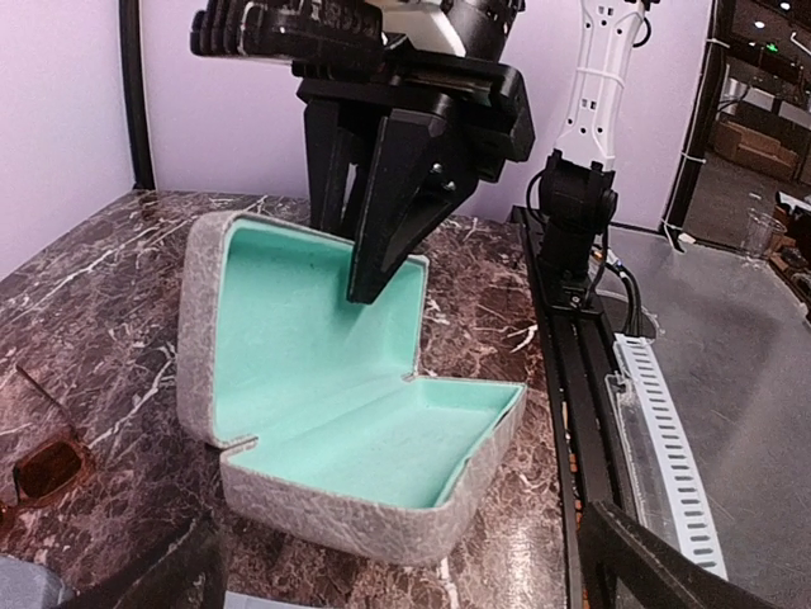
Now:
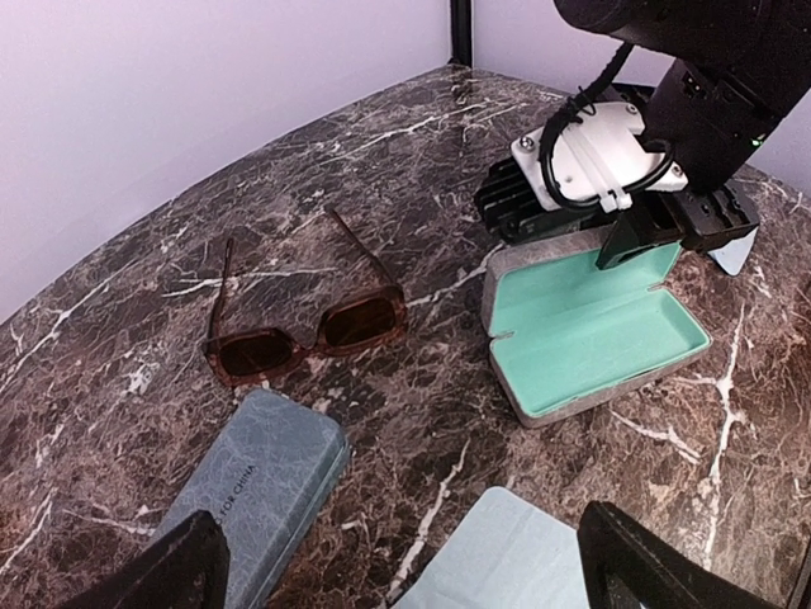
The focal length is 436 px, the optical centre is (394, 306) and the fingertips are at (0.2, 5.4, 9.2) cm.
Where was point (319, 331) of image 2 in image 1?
[17, 487]
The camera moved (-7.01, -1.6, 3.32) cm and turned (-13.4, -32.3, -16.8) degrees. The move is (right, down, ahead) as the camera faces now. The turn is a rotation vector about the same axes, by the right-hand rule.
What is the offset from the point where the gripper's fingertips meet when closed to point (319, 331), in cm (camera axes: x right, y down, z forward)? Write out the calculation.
In image 1: (17, 487)
Lens distortion: too large to triangulate
Depth by eye ~ 28.6 cm
Right of the camera = (x - centre x) * depth / focal length = (319 - 394) * 28.6 / 436 = -4.9 cm
Down from the camera = (y - centre y) * depth / focal length = (331 - 306) * 28.6 / 436 = 1.6 cm
Offset = (right, down, depth) - fingertips = (-4.9, 1.6, 28.6) - (0.2, 5.4, 9.2) = (-5.1, -3.8, 19.4) cm
Between the fingers? no
